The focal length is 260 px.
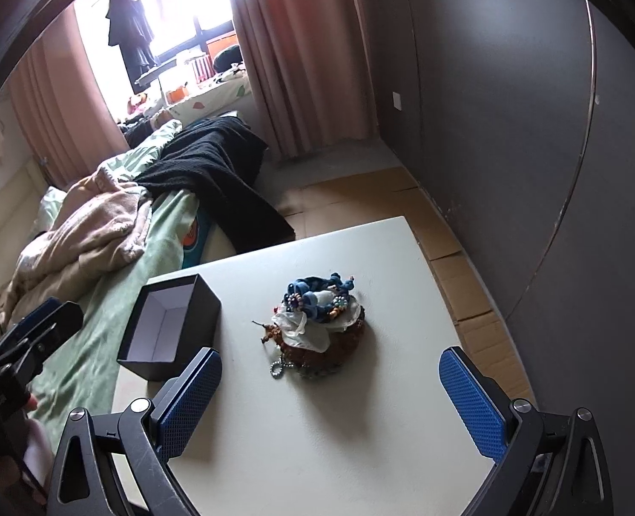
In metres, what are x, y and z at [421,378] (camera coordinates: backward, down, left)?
(-0.200, 0.105, -0.091)

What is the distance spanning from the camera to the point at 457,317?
66.3 centimetres

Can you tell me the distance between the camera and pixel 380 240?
0.327 m

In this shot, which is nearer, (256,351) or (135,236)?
(256,351)

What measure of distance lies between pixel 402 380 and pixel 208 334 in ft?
0.705

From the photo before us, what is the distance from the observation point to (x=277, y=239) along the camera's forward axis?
40.91 inches

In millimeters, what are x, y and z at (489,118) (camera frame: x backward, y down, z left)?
(-477, -354, -417)

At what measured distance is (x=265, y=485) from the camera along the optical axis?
15.9 cm

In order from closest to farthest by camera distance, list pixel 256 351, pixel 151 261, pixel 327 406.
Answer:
1. pixel 327 406
2. pixel 256 351
3. pixel 151 261

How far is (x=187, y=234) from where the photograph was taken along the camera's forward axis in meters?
0.616

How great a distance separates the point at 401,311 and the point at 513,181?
48.9 cm

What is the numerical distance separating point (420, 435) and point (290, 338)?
13.9cm

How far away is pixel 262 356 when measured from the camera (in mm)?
257

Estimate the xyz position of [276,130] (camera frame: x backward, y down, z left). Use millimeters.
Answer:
(-1419, -762, 250)

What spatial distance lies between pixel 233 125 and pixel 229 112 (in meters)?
0.434

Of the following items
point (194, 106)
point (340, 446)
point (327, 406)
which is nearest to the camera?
point (340, 446)

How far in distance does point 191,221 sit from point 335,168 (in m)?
0.970

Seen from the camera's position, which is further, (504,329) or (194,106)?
(194,106)

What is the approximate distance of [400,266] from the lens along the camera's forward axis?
29.1 centimetres

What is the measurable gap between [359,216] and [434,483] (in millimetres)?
1005

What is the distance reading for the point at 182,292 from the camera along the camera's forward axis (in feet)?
1.000

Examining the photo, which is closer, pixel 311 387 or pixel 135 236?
pixel 311 387

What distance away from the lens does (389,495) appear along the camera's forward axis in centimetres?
13.6
